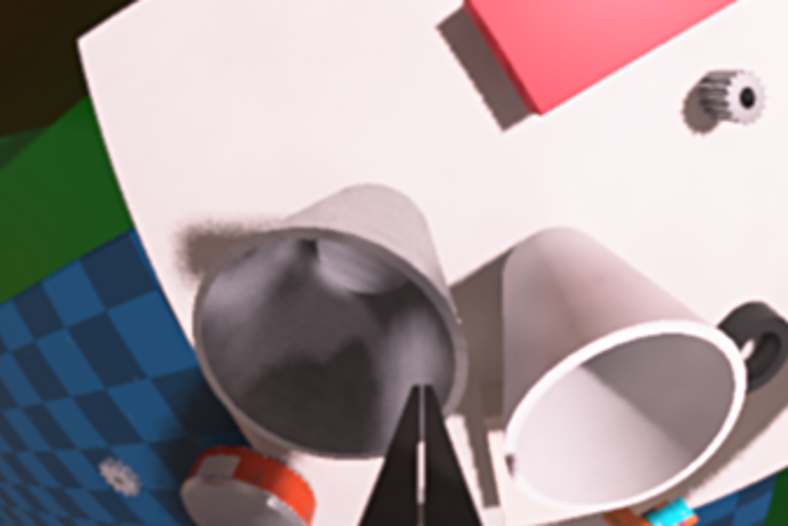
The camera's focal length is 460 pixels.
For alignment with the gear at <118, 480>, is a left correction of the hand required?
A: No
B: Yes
B: Yes

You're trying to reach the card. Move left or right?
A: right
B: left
A: right

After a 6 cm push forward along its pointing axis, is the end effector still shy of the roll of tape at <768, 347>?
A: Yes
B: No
A: Yes

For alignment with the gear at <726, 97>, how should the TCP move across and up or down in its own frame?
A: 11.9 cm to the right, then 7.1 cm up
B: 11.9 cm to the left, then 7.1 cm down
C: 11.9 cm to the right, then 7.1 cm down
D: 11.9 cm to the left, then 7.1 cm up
A: 11.9 cm to the right, then 7.1 cm up

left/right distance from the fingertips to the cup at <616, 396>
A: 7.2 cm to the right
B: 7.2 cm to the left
A: 7.2 cm to the right

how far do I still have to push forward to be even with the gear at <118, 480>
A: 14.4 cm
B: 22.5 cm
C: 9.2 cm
C: 9.2 cm

